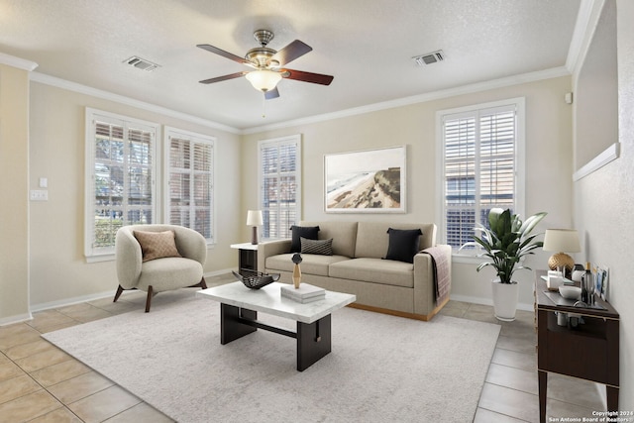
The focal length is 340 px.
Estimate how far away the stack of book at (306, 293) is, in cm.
262.3
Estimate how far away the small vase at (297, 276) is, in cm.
274.3
